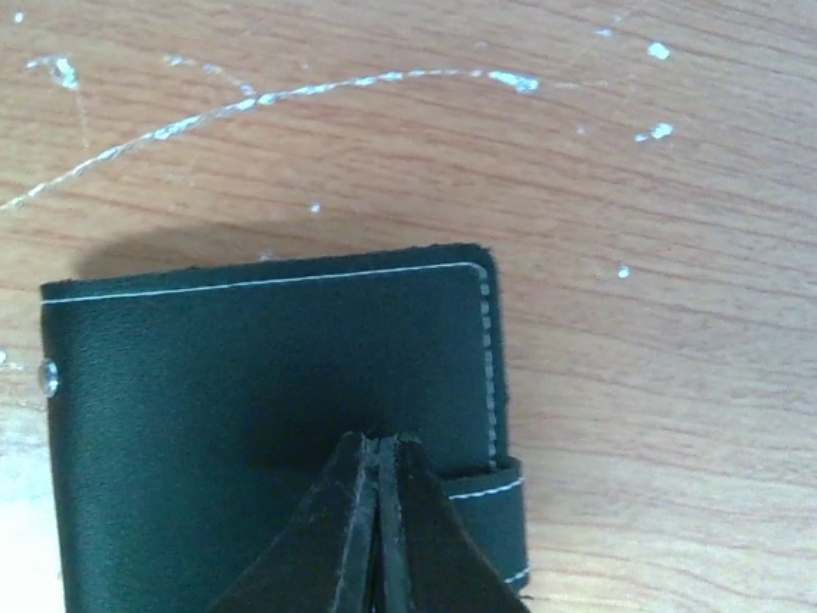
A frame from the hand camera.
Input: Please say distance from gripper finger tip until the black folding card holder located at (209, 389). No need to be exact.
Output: The gap is 3 cm.
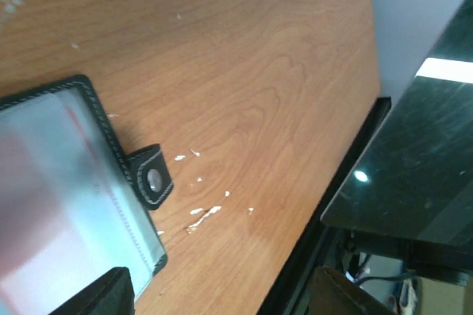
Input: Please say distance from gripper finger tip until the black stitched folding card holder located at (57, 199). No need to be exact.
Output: The gap is 7 cm.
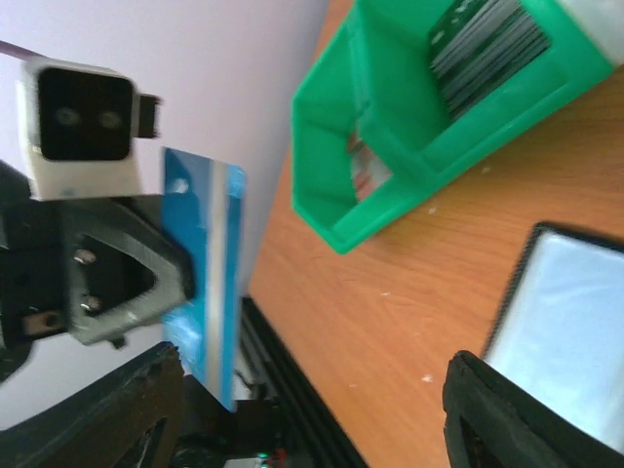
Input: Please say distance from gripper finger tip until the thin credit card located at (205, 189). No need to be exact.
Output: The gap is 7 cm.
